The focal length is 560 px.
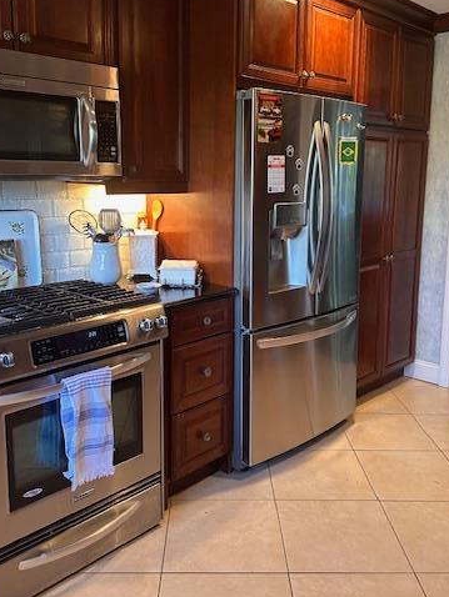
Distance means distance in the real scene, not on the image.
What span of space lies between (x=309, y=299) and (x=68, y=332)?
1220mm

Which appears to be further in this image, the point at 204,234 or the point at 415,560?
the point at 204,234

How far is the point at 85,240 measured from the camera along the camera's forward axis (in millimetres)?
2572

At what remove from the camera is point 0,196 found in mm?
2265

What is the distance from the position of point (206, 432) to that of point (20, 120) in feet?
4.84

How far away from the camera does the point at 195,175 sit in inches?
101

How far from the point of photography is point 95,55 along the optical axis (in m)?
2.17

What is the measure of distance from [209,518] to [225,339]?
2.41 feet

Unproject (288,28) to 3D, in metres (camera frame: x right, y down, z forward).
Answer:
(0.29, -1.23, 2.47)

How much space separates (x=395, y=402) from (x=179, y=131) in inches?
83.7

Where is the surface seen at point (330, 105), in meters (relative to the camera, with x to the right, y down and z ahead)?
(0.49, -0.89, 2.53)

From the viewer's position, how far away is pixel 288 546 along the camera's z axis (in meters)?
2.20

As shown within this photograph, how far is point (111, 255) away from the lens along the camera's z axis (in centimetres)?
243

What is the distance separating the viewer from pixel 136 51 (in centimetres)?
232

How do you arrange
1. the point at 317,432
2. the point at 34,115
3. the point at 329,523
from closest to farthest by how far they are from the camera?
the point at 34,115
the point at 329,523
the point at 317,432

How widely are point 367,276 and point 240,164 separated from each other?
4.24 ft

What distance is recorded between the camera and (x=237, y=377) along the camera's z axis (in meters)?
2.54

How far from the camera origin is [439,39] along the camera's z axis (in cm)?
346

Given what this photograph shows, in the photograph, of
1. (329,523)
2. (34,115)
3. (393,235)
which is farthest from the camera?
(393,235)

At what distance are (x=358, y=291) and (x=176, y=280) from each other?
111 centimetres

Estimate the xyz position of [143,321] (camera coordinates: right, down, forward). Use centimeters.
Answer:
(-30, 8, 206)

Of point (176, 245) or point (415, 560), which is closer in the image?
point (415, 560)

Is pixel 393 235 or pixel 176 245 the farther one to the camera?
pixel 393 235
